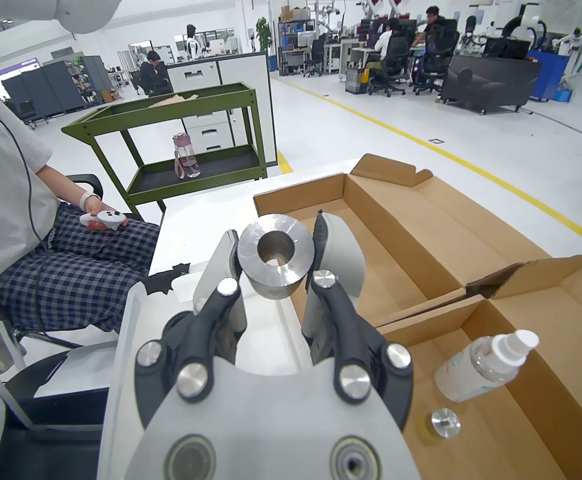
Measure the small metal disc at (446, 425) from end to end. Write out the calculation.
Real span ≈ 2.4 cm
Edge pixels: (439, 409), (451, 437)
Span in the image = sqrt((451 - 439)^2 + (437 - 409)^2) = 30 px
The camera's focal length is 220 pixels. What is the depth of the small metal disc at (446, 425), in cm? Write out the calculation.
Distance from the camera = focal length * real span / span in the image = 220 * 2.4 / 30 = 17.6 cm
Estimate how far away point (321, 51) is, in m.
5.048
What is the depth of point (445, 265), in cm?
27.5
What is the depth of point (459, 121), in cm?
250.7
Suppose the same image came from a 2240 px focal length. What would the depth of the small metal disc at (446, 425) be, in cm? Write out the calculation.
Distance from the camera = focal length * real span / span in the image = 2240 * 2.4 / 30 = 179.2 cm
